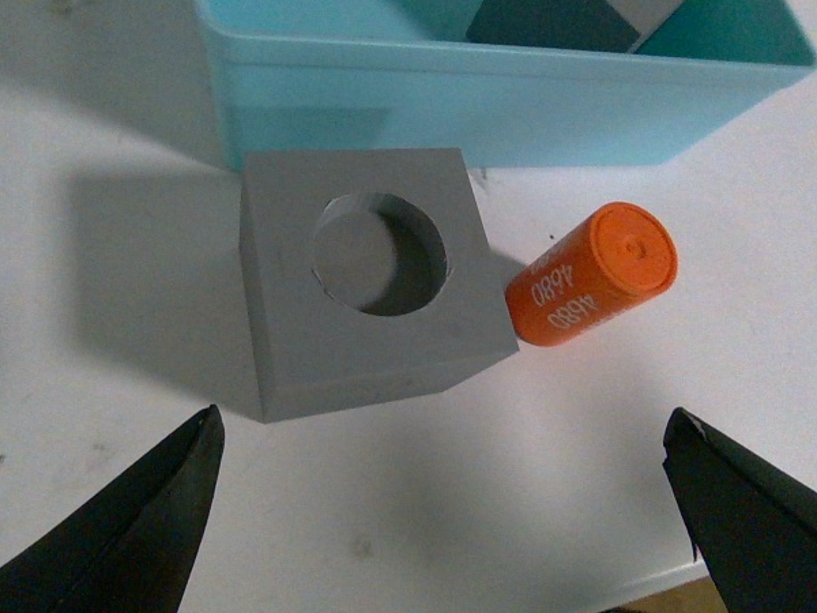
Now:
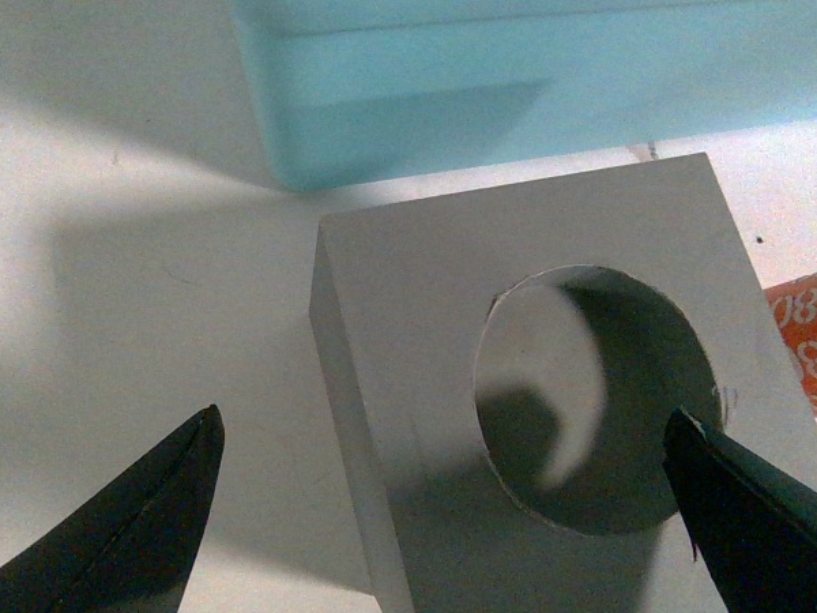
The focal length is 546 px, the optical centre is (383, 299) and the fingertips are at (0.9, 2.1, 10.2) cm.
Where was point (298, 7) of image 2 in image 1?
[242, 49]
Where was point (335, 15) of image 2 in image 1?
[262, 56]
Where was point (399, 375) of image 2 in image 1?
[274, 227]
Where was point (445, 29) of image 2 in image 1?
[327, 71]
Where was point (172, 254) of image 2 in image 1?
[149, 202]
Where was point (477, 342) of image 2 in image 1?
[318, 216]
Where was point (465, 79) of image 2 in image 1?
[340, 102]
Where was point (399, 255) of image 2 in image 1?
[282, 171]
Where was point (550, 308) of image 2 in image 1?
[369, 223]
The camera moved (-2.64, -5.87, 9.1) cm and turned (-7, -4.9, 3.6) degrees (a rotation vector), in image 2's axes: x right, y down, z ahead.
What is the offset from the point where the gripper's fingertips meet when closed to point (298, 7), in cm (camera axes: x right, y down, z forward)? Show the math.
Same point in image 1: (242, 49)
Lens distortion: small, but there's too little parallax to triangulate reliably
Depth: about 9.5 cm
Right of the camera = (x - centre x) * depth / focal length = (298 - 383) * 9.5 / 546 = -1.5 cm
Down from the camera = (y - centre y) * depth / focal length = (7 - 299) * 9.5 / 546 = -5.1 cm
From the fingertips = (right, down, depth) - fingertips = (-1.5, -5.1, 9.5) - (0.9, 2.1, 10.2) = (-2.4, -7.2, -0.7) cm
Is that point where the fingertips would close? no
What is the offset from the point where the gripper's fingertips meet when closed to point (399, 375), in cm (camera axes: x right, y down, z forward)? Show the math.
Same point in image 1: (274, 227)
Lens distortion: small
With the camera's turn undone = (274, 227) rotated by (7, 4.9, -3.6) degrees = (314, 165)
Disparity in y = 165 - 375 = -210 px
Pixels from centre = 165 - 299 = -134 px
Depth = (focal length * move down - pixels from centre * move ahead) / disparity = (546 * (-5.87) - (-134) * 9.1) / (-210) = (-3205.02 - (-1219.4)) / (-210) = -1985.62 / (-210) = 9.5 cm
Right of the camera = (x - centre x) * depth / focal length = (399 - 383) * 9.5 / 546 = 0.3 cm
Down from the camera = (y - centre y) * depth / focal length = (375 - 299) * 9.5 / 546 = 1.3 cm
From the fingertips = (right, down, depth) - fingertips = (0.3, 1.3, 9.5) - (0.9, 2.1, 10.2) = (-0.6, -0.8, -0.7) cm
Is that point where the fingertips would close? maybe
